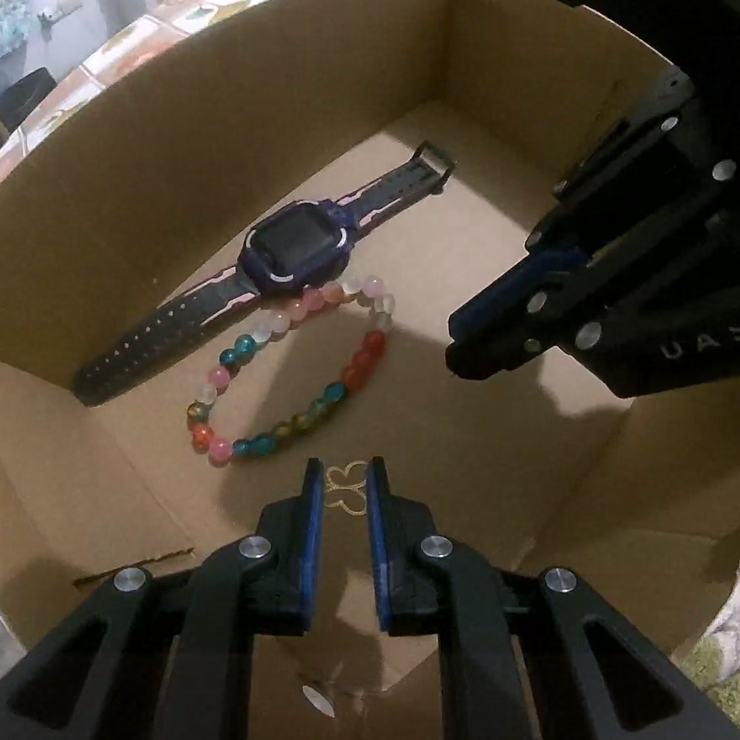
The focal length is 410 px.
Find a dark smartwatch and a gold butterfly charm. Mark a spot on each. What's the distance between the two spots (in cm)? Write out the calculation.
Dark smartwatch: at (300, 248), depth ≈ 17.5 cm
Gold butterfly charm: at (337, 476), depth ≈ 16.4 cm
Gap in the image plane ≈ 10.0 cm
Depth gap = 17.5 - 16.4 = 1.1 cm
Distance = sqrt(gap in the image plane^2 + depth gap^2) = sqrt(10.0^2 + 1.1^2) = 10.1 cm
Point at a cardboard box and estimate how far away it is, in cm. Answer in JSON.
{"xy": [315, 89], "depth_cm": 15.3}
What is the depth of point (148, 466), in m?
0.166
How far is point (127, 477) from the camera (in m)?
0.153
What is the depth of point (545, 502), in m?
0.158
